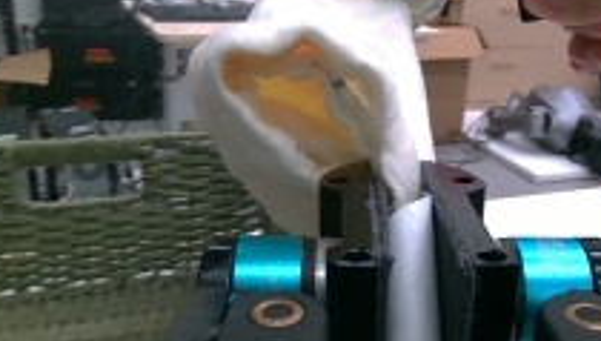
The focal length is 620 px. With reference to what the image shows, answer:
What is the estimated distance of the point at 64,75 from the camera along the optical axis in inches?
112.02

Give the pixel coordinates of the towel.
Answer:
(327, 87)

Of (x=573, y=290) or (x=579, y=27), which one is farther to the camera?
(x=579, y=27)

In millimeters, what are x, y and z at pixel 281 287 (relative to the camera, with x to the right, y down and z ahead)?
(-2, 16, 82)

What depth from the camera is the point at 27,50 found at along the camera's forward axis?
2889 mm

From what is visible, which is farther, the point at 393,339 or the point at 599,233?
the point at 599,233

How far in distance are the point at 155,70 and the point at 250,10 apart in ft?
3.992

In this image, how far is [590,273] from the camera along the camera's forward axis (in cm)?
7.8

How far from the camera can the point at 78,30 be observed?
2.788 meters

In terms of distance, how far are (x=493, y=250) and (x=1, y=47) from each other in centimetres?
330.3

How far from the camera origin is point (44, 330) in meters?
0.422

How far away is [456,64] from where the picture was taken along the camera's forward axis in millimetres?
2692

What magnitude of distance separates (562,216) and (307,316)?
0.635m

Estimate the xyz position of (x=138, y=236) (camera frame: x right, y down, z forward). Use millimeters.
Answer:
(-119, 49, 466)

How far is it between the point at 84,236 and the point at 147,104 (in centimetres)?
258.8

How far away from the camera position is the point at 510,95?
10.439 feet

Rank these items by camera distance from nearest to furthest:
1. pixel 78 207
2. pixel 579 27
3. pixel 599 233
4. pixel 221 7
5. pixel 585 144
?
pixel 579 27, pixel 78 207, pixel 599 233, pixel 221 7, pixel 585 144

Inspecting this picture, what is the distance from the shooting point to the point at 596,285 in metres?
0.078
